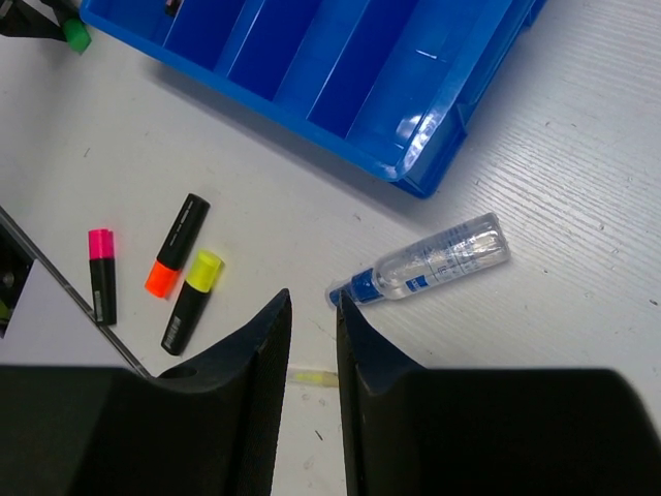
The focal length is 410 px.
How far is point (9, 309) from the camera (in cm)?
52.1
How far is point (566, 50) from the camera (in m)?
0.263
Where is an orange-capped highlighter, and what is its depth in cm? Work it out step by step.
Location: (170, 260)
Edge pixels: (154, 294), (201, 198)
Size in pixels = √((201 − 154)² + (294 − 198)²) = 107 px
True size ≈ 10.5 cm
Depth = focal length × true size ÷ size in pixels = 410 × 10.5 ÷ 107 = 40.2 cm
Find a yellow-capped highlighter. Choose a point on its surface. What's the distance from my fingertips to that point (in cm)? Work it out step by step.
Where the fingertips would meet: pixel (313, 299), depth ≈ 14.9 cm
Yellow-capped highlighter: pixel (208, 266), depth ≈ 36.8 cm
Ahead = object depth − fingertip depth = 36.8 − 14.9 = 21.9 cm
Right of the fingertips ≈ -10.5 cm
Down from the fingertips ≈ -0.6 cm
Distance = √(ahead² + right² + down²) = √(21.9² + (-10.5)² + (-0.6)²) = 24.3 cm
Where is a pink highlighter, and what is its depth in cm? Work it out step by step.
Location: (101, 243)
Edge pixels: (100, 229), (104, 324)
Size in pixels = √((104 − 100)² + (324 − 229)²) = 95 px
True size ≈ 10.3 cm
Depth = focal length × true size ÷ size in pixels = 410 × 10.3 ÷ 95 = 44.5 cm
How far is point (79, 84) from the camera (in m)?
0.488
